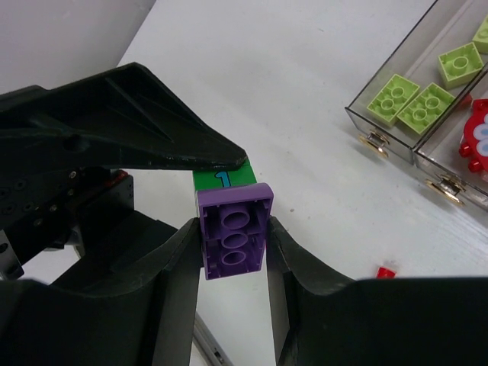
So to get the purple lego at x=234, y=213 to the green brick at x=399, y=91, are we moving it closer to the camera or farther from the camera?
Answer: Farther.
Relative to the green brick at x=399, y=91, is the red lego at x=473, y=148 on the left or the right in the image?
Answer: Right.
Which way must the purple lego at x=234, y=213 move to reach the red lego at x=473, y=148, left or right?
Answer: Right.
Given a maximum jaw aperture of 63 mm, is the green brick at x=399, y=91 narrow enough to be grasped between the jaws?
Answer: Yes.
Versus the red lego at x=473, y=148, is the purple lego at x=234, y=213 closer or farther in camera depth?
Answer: Closer.
